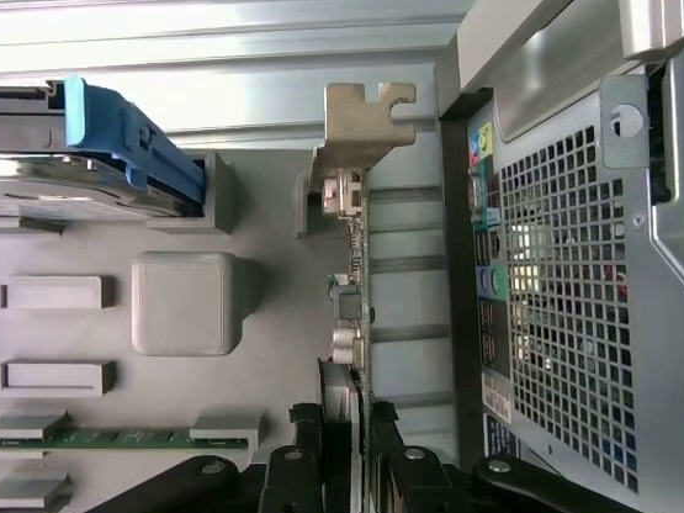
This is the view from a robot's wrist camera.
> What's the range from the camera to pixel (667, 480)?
roughly 13 centimeters
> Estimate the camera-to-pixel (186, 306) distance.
roughly 13 centimeters
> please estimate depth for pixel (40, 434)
roughly 24 centimeters
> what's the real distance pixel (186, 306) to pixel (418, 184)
roughly 18 centimeters
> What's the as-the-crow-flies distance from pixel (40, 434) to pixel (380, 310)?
roughly 19 centimeters
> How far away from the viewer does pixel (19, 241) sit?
roughly 26 centimeters
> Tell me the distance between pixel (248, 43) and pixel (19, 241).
roughly 17 centimeters
